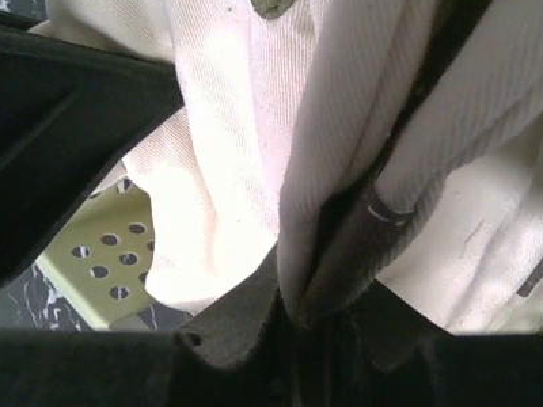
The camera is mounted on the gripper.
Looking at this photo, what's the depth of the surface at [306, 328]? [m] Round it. 0.10
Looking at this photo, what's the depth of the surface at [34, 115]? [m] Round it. 0.13
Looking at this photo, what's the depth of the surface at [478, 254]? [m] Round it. 0.17
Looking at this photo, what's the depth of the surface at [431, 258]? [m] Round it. 0.17
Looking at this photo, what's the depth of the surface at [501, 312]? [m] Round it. 0.17
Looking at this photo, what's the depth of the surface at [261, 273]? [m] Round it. 0.11
